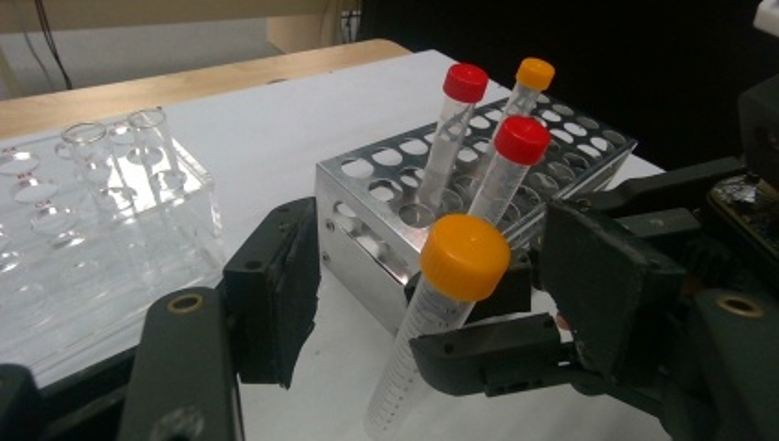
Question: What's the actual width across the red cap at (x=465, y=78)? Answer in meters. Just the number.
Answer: 0.020

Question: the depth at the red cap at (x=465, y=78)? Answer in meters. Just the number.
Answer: 0.196

